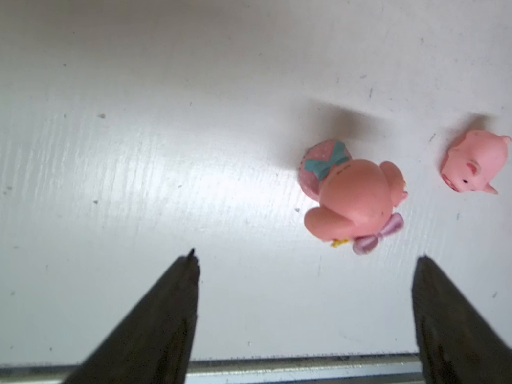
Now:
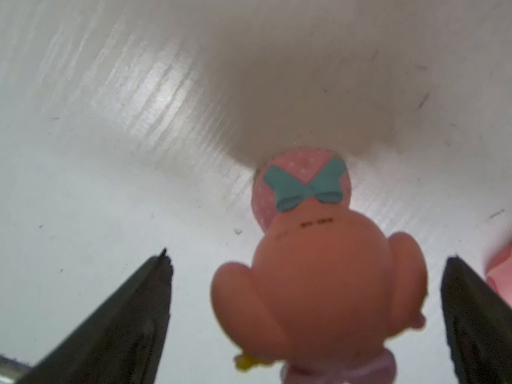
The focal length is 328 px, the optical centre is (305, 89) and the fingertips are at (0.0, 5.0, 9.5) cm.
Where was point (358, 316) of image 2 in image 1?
[377, 203]
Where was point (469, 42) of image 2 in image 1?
[381, 54]
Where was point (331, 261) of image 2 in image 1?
[355, 180]
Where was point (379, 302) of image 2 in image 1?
[384, 193]
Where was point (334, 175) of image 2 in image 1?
[340, 150]
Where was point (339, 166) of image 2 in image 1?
[340, 145]
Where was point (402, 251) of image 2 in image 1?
[388, 169]
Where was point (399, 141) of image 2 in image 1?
[367, 119]
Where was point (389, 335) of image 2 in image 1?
[394, 206]
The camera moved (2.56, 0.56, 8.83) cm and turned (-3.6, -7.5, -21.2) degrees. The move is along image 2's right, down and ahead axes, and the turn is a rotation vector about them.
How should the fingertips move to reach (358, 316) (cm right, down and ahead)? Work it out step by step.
Same point in image 1: (377, 203)
Lens distortion: small
With the camera's turn undone = (377, 203) rotated by (3.6, 7.5, 21.2) degrees = (377, 210)
Disparity in y = 210 - 316 = -106 px
Pixels from centre = 210 - 89 = 121 px
Depth = (focal length × move down - pixels from centre × move ahead) / disparity = (328 × 0.56 - 121 × 8.83) / (-106) = (183.68 - 1068.43) / (-106) = -884.75 / (-106) = 8.3 cm
Right of the camera ≈ 1.4 cm
Down from the camera ≈ 5.4 cm
Offset = (right, down, depth) - fingertips = (1.4, 5.4, 8.3) - (0.0, 5.0, 9.5) = (1.4, 0.4, -1.2) cm
Between the fingers? yes
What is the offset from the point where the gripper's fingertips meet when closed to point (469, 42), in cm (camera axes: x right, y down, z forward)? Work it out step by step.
Same point in image 1: (381, 54)
Lens distortion: small
With the camera's turn undone = (381, 54) rotated by (3.6, 7.5, 21.2) degrees = (440, 71)
Disparity in x = 440 - 469 = -29 px
Pixels from centre = 440 - 305 = 135 px
Depth = (focal length × move right - pixels from centre × move ahead) / disparity = (328 × 2.56 - 135 × 8.83) / (-29) = (839.68 - 1192.05) / (-29) = -352.37 / (-29) = 12.2 cm
Right of the camera = (x - centre x) × depth / focal length = (469 - 305) × 12.2 / 328 = 6.1 cm
Down from the camera = (y - centre y) × depth / focal length = (42 - 89) × 12.2 / 328 = -1.7 cm
Offset = (right, down, depth) - fingertips = (6.1, -1.7, 12.2) - (0.0, 5.0, 9.5) = (6.1, -6.7, 2.7) cm
Between the fingers? no
